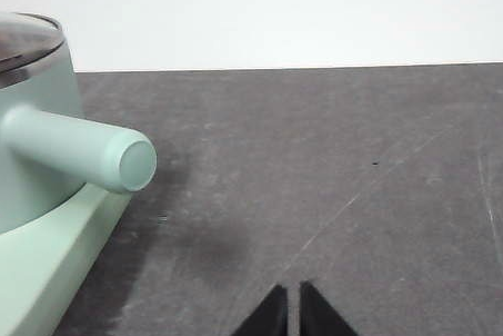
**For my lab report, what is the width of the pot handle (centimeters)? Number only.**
3

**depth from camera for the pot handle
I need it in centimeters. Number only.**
23

